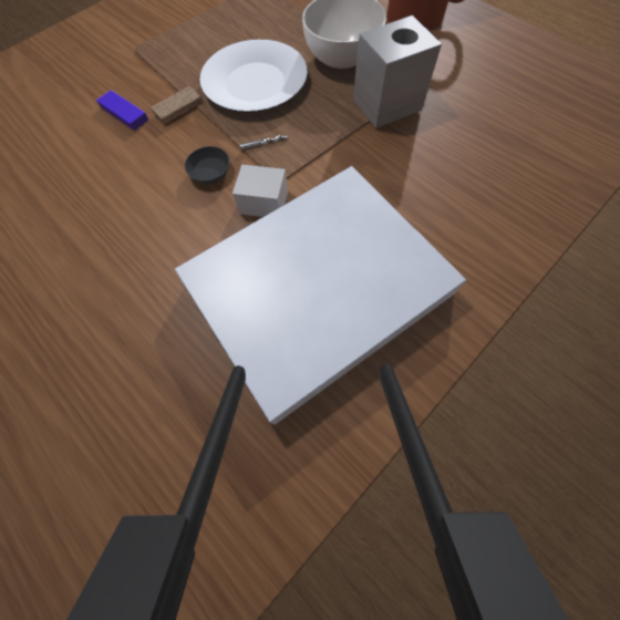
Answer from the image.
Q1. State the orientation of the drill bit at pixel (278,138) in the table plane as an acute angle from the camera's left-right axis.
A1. 16 deg.

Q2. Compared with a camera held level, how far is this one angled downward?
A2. 68 deg.

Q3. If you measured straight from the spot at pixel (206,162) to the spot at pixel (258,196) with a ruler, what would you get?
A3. 11.3 centimeters.

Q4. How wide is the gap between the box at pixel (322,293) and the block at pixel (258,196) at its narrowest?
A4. 0.9 centimeters.

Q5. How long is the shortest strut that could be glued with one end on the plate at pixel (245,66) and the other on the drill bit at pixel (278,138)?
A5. 3.9 centimeters.

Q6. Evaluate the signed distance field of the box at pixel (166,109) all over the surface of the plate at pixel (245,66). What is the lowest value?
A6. 0.9 centimeters.

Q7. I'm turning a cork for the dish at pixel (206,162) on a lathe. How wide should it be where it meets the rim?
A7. 5.1 centimeters.

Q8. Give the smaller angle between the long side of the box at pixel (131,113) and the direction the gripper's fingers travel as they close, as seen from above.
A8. 40 deg.

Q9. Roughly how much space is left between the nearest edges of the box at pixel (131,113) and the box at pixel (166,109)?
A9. 0.9 centimeters.

